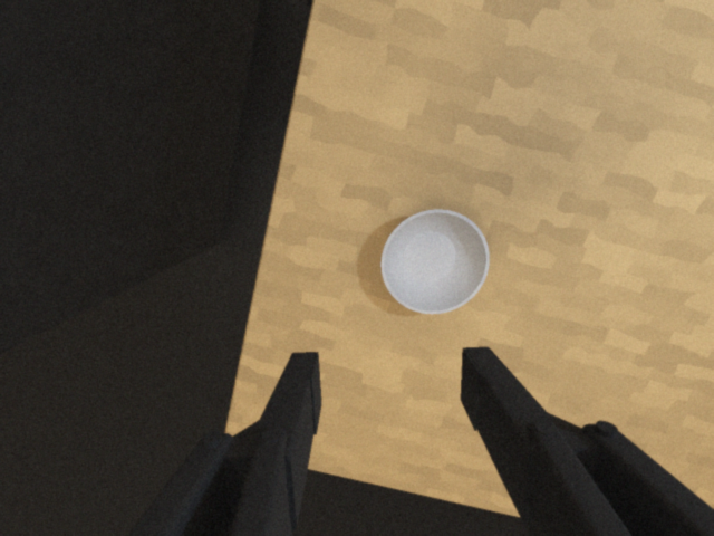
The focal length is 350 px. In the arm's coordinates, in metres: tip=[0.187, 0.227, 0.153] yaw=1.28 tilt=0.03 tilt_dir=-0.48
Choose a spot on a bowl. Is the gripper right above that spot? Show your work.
Bowl: at (435, 261)
Where the gripper would land: (372, 252)
Gap right in the picture: about 0.064 m
Gap up in the picture: about -0.011 m
Picture right, in the arm's axes = (cos(yaw), sin(yaw)) = (cos(1.28), sin(1.28)) = (0.287, 0.958)
Picture up, in the arm's axes = (-sin(yaw), cos(yaw)) = (-0.958, 0.287)
Move = gap right * picture right + gap up * picture up = 0.064 * (0.287, 0.958) + (-0.011) * (-0.958, 0.287) = (0.029, 0.058) m
Target = tip + move = (0.187, 0.227) + (0.029, 0.058) = (0.216, 0.285) m
Length of the move = sqrt(0.029^2 + 0.058^2) = 0.065 m
Lined up (within 0.02 m)? 0.065 >= 0.02, so no
